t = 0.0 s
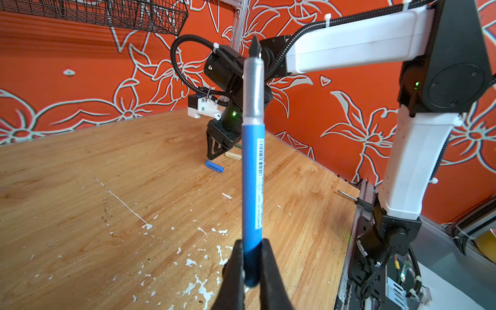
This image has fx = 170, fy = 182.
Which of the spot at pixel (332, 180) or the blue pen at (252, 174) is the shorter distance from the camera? the blue pen at (252, 174)
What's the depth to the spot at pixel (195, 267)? 0.306 m
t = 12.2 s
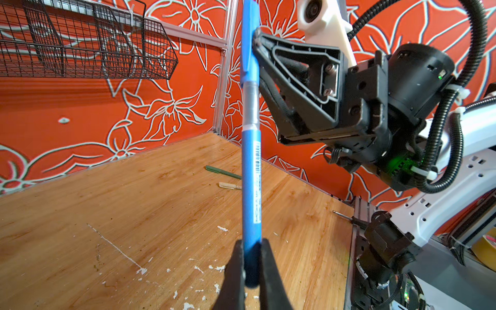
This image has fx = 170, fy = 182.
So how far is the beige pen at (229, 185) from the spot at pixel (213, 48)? 0.566 m
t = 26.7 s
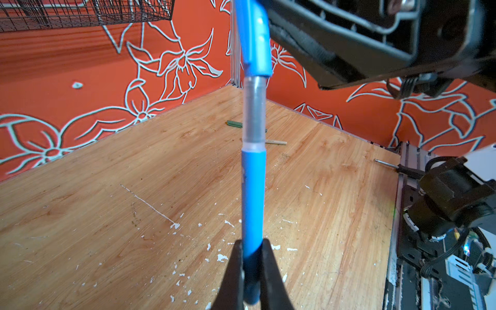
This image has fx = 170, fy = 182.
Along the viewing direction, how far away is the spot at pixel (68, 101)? 0.439 m
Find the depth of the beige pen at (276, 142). 0.532 m
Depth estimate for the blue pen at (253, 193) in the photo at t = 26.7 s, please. 0.083 m
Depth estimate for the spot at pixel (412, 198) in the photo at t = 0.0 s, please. 0.313 m
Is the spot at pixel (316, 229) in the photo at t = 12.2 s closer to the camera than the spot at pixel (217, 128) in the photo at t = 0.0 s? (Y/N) N
